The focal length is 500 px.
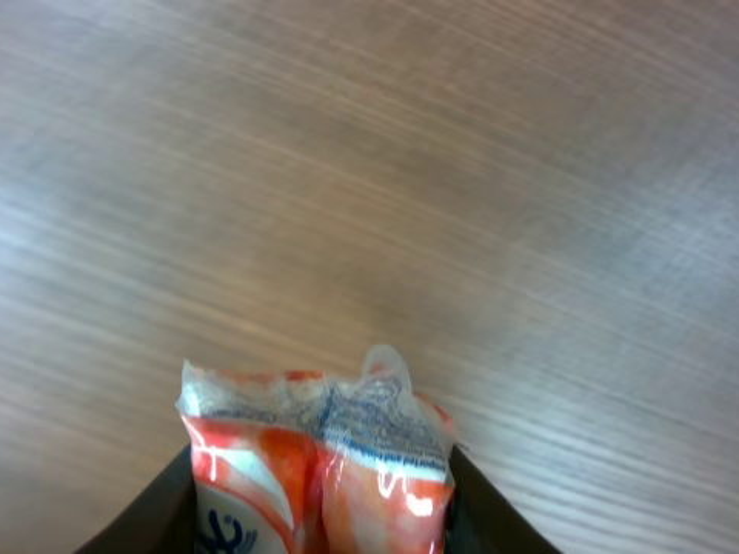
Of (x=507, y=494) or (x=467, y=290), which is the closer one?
(x=467, y=290)

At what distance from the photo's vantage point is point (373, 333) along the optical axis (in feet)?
0.585

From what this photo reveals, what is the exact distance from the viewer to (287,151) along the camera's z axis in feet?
0.496

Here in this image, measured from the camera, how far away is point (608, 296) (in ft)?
0.570

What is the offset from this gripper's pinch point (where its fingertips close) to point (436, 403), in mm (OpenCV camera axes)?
(34, 13, 97)

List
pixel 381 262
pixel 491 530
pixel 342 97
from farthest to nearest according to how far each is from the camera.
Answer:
pixel 381 262
pixel 342 97
pixel 491 530

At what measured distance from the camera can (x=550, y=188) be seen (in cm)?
15.8

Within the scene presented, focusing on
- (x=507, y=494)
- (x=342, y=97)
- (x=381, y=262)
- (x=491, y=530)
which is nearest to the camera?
(x=491, y=530)

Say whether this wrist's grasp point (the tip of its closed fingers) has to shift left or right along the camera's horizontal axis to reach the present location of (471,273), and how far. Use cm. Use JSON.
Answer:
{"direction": "right", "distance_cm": 4.2}

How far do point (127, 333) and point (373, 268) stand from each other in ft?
0.308

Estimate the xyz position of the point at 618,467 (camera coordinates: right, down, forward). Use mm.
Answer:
(97, 75, 205)

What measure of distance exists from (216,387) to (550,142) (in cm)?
12.4

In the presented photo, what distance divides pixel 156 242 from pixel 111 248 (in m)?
0.016

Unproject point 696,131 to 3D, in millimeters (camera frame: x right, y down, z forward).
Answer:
(94, -42, 152)

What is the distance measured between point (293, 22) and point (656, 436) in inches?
7.66

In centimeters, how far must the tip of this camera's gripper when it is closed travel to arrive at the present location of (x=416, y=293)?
8.6

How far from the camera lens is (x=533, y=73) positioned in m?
0.144

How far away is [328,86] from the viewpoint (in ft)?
0.473

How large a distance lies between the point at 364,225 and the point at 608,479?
145 mm

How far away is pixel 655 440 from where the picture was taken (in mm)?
200

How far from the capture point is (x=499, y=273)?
0.170 meters

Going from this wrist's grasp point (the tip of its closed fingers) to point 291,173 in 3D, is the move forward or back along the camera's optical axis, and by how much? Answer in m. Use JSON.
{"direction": "forward", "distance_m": 0.060}

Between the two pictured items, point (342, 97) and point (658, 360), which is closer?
point (342, 97)

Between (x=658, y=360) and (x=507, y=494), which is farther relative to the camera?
(x=507, y=494)

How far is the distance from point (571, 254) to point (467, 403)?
0.067 metres

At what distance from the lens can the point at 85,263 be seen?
0.165 meters

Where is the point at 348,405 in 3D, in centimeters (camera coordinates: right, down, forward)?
(-0.3, 1.9, 7.3)
